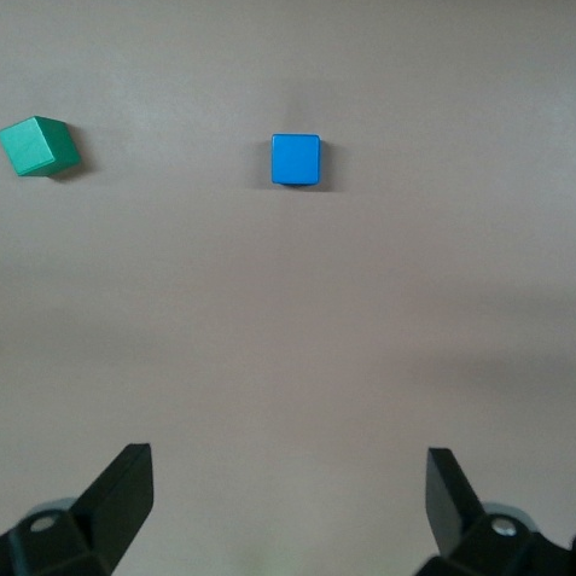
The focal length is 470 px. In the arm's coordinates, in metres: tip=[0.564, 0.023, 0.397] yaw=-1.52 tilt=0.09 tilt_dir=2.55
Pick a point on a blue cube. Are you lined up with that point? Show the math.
Blue cube: pixel (294, 150)
Going straight down, the gripper lands at: (332, 274)
Offset right in the image ≈ -0.035 m
Offset up in the image ≈ 0.138 m
Image right, in the arm's axes = (cos(yaw), sin(yaw)) = (cos(-1.52), sin(-1.52)) = (0.051, -0.999)
Image up, in the arm's axes = (-sin(yaw), cos(yaw)) = (0.999, 0.051)
Move = offset right * image right + offset up * image up = -0.035 * (0.051, -0.999) + 0.138 * (0.999, 0.051) = (0.136, 0.042) m
Goal = tip + move = (0.564, 0.023) + (0.136, 0.042) = (0.700, 0.065) m
Length of the move = sqrt(0.136^2 + 0.042^2) = 0.142 m
Lined up (within 0.02 m)? 0.142 >= 0.02, so no
